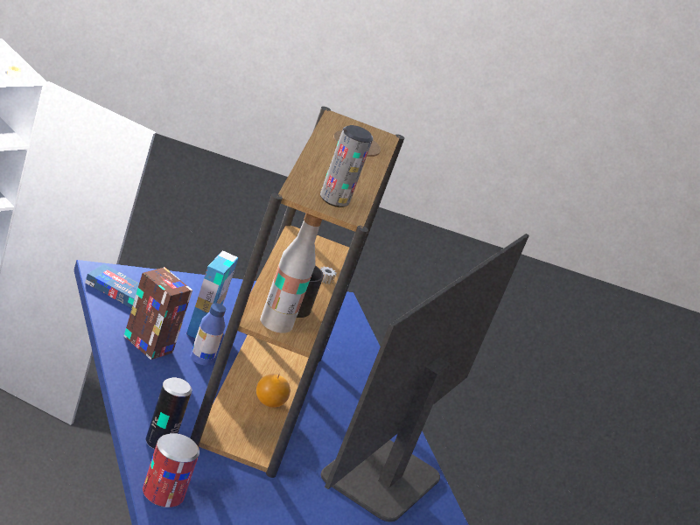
Relative to the camera, the can at pixel (171,470) sits at a depth of 2.44m.
The depth of the monitor at pixel (416,388) is 2.62m.
The vector from the gear at pixel (328,275) to the monitor at pixel (416,388) has a length of 0.29m.
